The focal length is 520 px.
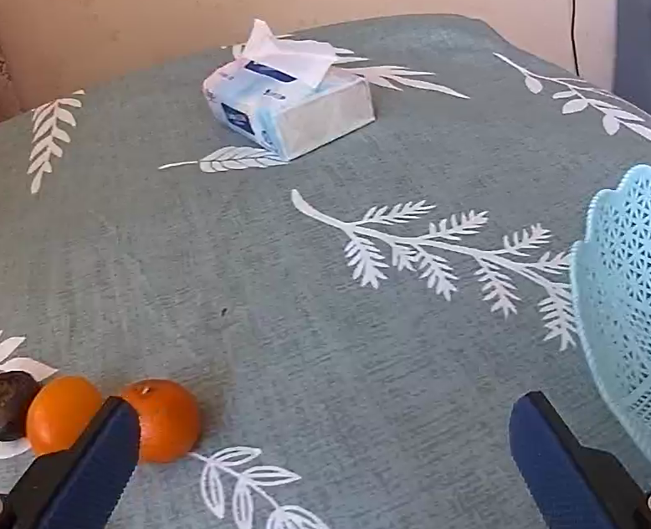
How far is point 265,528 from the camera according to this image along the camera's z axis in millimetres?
185

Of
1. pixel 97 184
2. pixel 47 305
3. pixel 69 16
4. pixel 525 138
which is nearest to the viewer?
pixel 47 305

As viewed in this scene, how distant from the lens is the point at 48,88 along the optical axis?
102.6 centimetres

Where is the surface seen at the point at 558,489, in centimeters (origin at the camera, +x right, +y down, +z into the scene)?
(4.4, 4.3, 8.4)

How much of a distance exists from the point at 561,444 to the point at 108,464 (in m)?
0.089

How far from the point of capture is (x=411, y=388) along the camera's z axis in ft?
0.749

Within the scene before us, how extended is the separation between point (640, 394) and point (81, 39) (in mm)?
1197

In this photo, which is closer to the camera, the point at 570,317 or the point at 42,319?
the point at 570,317

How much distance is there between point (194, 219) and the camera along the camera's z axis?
34.2cm

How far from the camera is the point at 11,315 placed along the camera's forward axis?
0.969 feet

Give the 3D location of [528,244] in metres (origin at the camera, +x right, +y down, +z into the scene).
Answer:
(0.120, -0.011, 0.288)

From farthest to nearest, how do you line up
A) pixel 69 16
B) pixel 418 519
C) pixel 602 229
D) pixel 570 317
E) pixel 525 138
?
pixel 69 16 → pixel 525 138 → pixel 570 317 → pixel 602 229 → pixel 418 519

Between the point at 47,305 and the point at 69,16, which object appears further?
the point at 69,16

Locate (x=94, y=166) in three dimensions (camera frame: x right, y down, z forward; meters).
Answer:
(-0.209, -0.088, 0.426)

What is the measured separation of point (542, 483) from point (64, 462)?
93 millimetres

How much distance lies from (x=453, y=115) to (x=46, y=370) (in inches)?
14.04

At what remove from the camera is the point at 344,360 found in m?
0.245

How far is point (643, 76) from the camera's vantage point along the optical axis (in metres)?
1.289

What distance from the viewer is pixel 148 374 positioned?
9.94 inches

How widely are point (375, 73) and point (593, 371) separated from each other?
0.404 metres

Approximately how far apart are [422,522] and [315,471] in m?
0.050

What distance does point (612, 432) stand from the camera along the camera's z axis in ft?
0.622

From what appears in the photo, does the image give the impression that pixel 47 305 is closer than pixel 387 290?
No
